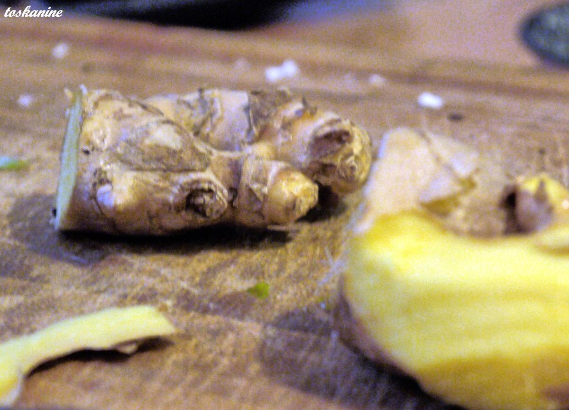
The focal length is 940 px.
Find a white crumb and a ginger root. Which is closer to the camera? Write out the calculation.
White crumb: pixel (281, 71), depth ≈ 25.0 cm
Ginger root: pixel (200, 160), depth ≈ 18.5 cm
Comparison: 18.5 < 25.0
Closer to the camera: ginger root
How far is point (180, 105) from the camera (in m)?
0.196
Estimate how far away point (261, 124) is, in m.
0.192
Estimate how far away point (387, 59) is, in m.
0.251
